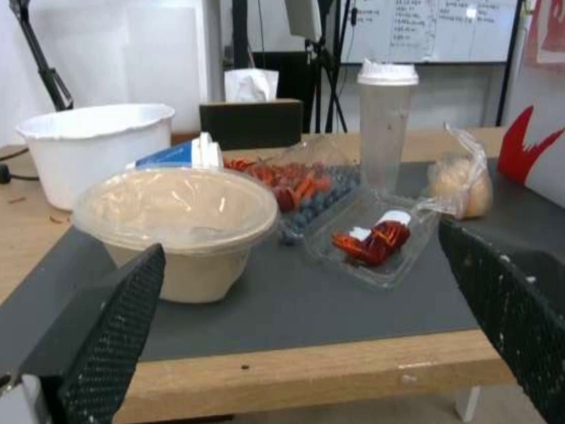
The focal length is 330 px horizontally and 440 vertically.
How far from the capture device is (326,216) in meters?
0.41

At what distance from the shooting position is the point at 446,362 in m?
0.25

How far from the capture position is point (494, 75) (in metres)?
3.08

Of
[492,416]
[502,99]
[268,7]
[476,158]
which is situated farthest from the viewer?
[502,99]

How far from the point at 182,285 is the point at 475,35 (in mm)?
3168

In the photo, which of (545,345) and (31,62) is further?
(31,62)

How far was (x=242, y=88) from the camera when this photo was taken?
77.2cm

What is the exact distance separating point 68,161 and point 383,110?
1.468 feet

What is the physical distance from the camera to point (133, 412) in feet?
0.76

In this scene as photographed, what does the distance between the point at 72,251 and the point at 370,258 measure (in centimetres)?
35.2

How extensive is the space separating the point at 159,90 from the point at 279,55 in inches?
82.96

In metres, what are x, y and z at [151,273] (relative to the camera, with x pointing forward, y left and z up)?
(0.104, 0.042, -0.015)

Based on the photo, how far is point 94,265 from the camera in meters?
0.36

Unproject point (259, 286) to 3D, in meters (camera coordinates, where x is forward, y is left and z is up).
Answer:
(0.334, 0.024, -0.057)

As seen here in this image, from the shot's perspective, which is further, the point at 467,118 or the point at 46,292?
the point at 467,118

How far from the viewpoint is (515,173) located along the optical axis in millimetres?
572

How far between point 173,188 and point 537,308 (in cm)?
36.2

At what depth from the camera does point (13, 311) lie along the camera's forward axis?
0.989 ft

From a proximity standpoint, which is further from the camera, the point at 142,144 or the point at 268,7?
the point at 268,7

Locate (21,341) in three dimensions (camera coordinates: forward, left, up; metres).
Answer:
(0.271, 0.223, -0.083)

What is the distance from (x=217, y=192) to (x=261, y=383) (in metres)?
0.18

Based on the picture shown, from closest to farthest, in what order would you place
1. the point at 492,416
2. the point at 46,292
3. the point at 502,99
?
the point at 46,292, the point at 492,416, the point at 502,99

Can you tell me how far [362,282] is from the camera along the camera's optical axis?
13.33 inches
